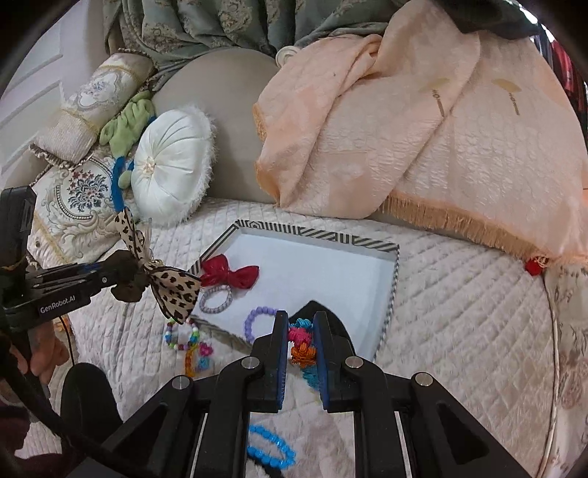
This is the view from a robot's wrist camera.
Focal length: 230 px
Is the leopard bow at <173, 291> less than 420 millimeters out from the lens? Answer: Yes
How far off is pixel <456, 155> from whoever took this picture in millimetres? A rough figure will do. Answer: About 282 millimeters.
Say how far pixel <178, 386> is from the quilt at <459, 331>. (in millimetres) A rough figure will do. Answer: I get 330 millimeters.
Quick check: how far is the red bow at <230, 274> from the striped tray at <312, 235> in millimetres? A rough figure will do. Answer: Best guess: 161 millimeters.
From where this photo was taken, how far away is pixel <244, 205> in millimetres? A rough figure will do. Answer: Estimated at 625 millimeters.
